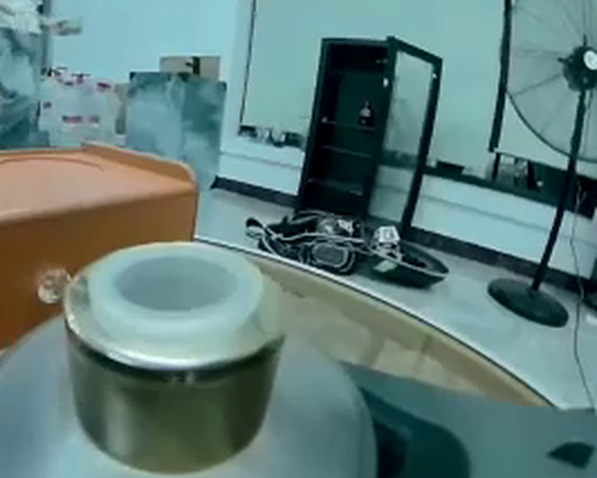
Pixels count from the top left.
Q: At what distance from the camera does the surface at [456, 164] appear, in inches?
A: I'd estimate 87.6 inches.
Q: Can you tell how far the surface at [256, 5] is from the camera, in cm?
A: It's about 224.8 centimeters away.
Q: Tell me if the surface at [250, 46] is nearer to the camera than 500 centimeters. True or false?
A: True
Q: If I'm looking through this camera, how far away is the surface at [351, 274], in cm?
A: Roughly 152.5 centimeters.
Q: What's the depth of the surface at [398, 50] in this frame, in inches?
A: 63.5 inches from the camera.
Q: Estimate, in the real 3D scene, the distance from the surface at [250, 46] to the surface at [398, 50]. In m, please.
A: approx 1.250 meters
